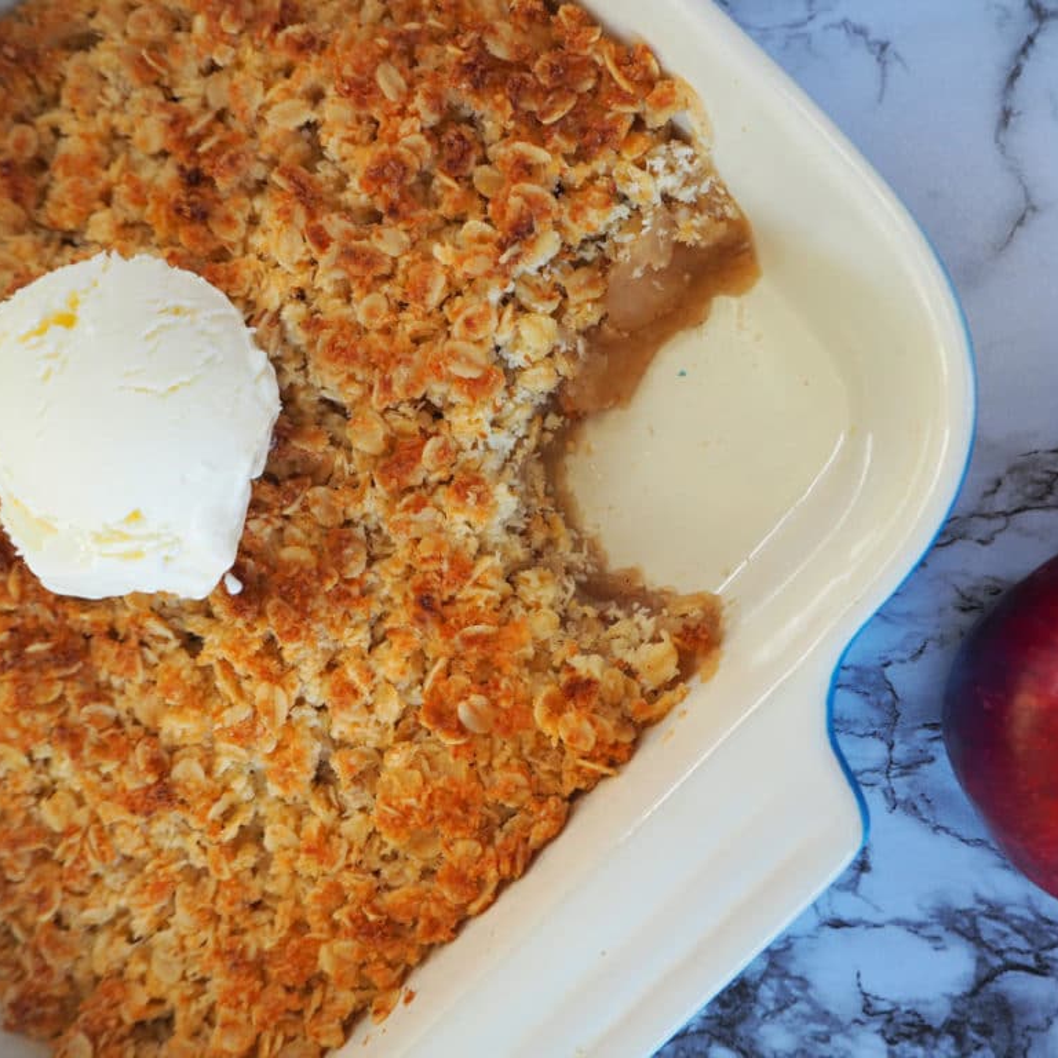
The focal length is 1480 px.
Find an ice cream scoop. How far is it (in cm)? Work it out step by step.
Location: (120, 426)
Edge pixels: (92, 256), (149, 590)
Size in the image = sqrt((149 - 92)^2 + (590 - 256)^2) = 339 px
Real size ≈ 6.0 cm
Distance = focal length * real size / size in the image = 1480 * 6.0 / 339 = 26.2 cm
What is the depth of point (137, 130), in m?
0.283
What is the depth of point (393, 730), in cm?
28.3
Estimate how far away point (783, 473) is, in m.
0.306
